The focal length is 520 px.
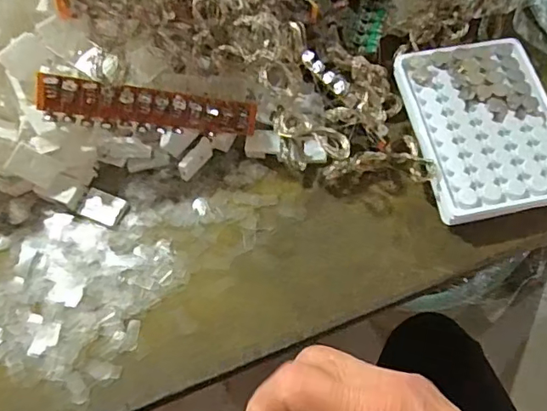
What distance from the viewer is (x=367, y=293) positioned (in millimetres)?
308

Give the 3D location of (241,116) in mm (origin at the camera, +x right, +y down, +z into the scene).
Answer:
(-20, -58, 343)

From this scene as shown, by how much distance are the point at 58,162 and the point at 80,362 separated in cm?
12.4

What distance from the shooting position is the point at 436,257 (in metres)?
0.314

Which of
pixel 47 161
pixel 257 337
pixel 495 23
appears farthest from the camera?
pixel 495 23

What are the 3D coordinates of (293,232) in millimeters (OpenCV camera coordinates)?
(13, 17, 329)

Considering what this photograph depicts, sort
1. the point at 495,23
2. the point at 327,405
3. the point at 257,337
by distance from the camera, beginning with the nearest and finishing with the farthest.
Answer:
the point at 327,405, the point at 257,337, the point at 495,23

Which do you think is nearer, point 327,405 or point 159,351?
point 327,405

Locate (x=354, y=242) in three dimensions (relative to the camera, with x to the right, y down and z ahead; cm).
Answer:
(5.1, 2.3, 32.2)

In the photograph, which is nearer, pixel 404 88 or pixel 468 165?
pixel 468 165

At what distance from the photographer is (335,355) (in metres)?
0.242

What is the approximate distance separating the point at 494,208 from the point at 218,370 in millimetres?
191

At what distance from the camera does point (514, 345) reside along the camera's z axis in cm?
95.4

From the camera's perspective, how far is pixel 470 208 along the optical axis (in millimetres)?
311

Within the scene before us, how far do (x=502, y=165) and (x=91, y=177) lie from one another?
266 mm

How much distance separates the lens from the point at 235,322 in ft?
1.003

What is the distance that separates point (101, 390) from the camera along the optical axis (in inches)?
11.70

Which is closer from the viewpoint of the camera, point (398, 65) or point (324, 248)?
point (324, 248)

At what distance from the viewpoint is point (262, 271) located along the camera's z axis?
1.047 ft

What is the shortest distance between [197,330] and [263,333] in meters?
0.038

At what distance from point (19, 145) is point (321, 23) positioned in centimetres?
22.2

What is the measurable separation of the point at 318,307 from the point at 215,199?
0.325 ft

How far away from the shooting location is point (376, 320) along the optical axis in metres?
0.581
